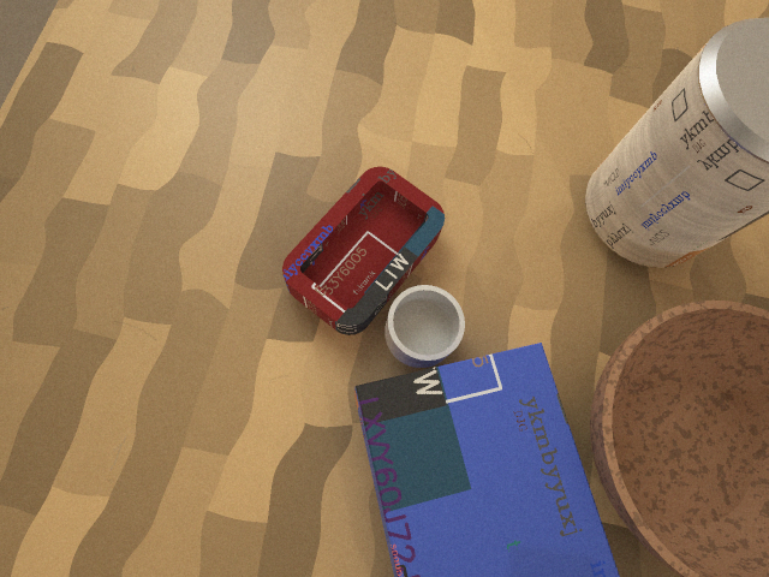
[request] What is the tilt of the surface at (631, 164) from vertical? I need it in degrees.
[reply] ~0 degrees
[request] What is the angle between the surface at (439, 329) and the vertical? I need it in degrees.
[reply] ~90 degrees
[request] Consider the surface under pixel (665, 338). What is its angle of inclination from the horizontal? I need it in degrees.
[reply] ~62 degrees
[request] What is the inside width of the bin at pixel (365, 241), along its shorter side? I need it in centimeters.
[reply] ~3.4 cm
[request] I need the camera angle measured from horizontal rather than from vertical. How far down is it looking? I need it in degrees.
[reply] ~72 degrees
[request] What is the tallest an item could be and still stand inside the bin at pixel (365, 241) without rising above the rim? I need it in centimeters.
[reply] ~1.1 cm
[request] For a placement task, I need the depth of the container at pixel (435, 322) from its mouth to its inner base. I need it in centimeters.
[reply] ~1.8 cm
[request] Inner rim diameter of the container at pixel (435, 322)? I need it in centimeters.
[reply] ~3.3 cm
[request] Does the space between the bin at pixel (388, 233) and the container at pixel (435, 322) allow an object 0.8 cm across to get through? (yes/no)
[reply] No
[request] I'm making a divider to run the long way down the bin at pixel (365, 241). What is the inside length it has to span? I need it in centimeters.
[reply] ~6.7 cm
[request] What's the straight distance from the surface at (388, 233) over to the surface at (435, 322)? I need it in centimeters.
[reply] ~5.4 cm
